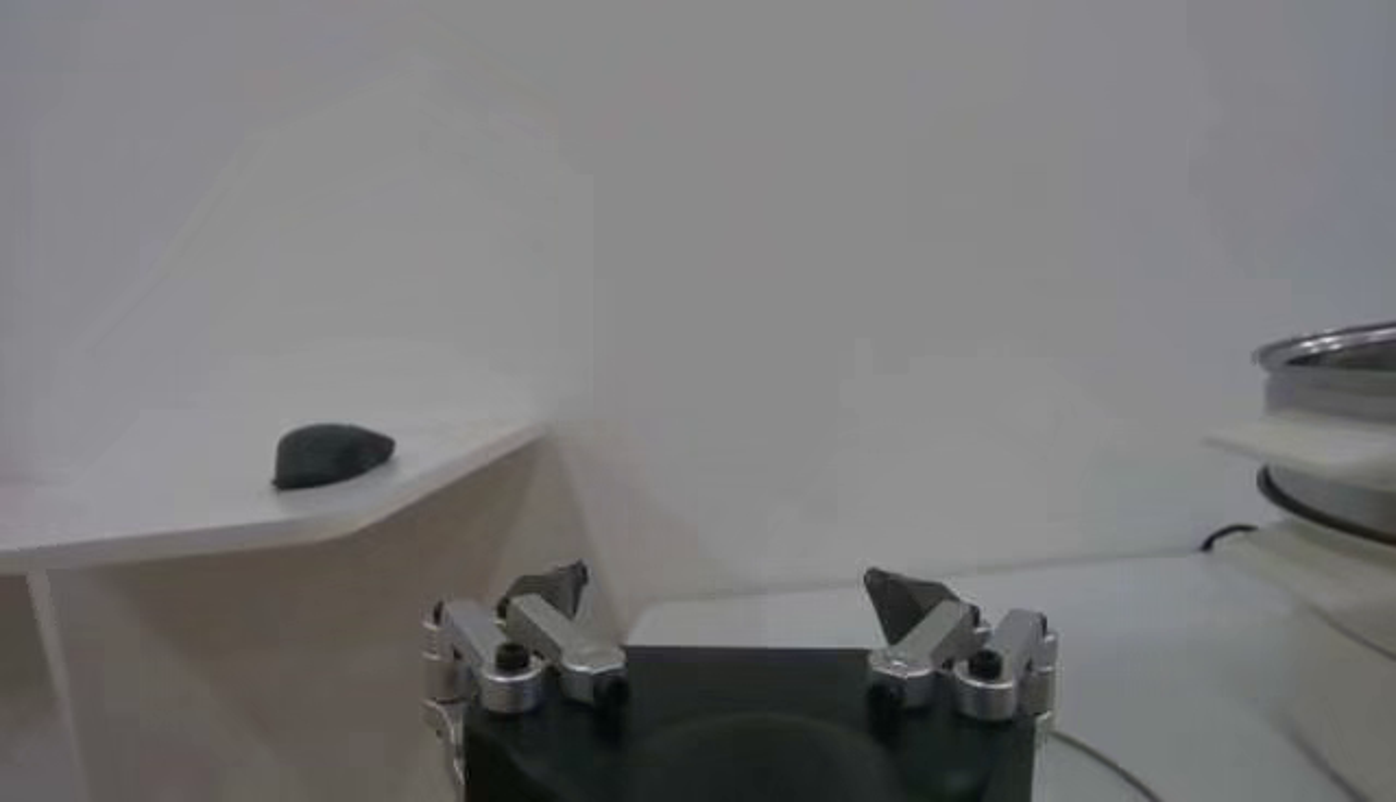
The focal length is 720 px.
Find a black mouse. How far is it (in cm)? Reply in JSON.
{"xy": [328, 452], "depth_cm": 51.9}
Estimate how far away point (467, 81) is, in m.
0.67
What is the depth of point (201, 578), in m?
0.81
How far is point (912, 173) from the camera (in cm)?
65.0
